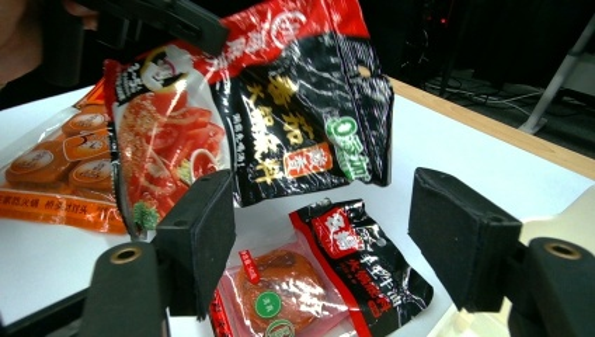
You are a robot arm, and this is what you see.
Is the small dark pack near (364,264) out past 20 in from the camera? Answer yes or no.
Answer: no
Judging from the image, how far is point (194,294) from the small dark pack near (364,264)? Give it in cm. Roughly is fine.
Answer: ~19 cm
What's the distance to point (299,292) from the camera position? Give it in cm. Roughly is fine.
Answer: ~21 cm
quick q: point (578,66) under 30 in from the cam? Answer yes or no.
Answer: no
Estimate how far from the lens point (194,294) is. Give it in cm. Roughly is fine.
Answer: ~7 cm
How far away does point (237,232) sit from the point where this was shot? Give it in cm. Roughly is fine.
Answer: ~27 cm
